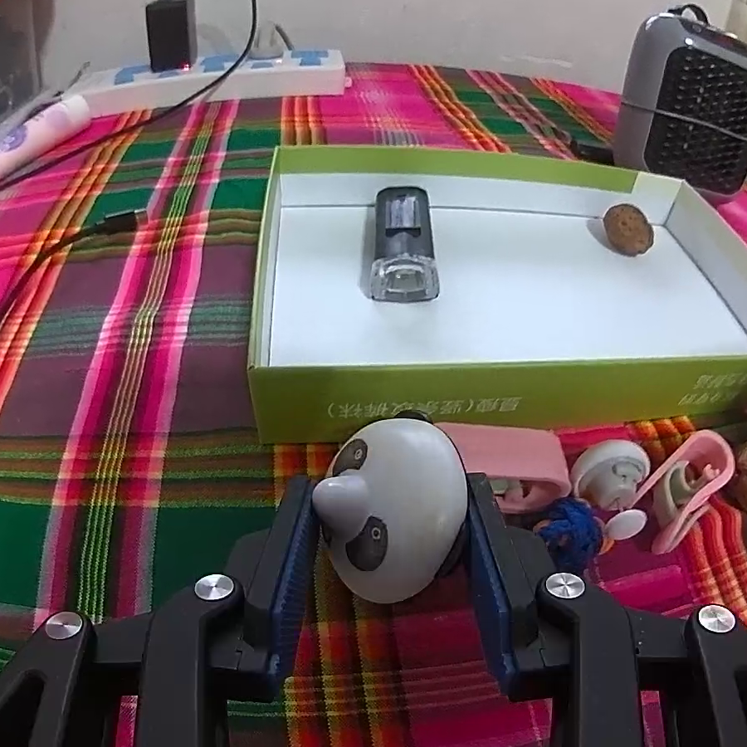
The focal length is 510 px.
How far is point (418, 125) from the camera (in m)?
0.351
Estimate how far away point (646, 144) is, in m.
0.289
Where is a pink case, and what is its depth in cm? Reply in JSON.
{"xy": [512, 460], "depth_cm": 13.7}
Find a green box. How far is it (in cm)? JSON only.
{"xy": [512, 392], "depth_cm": 15.0}
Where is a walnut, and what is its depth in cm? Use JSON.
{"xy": [628, 226], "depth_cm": 23.9}
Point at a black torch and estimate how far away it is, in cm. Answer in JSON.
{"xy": [402, 243], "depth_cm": 20.0}
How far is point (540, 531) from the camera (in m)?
0.126
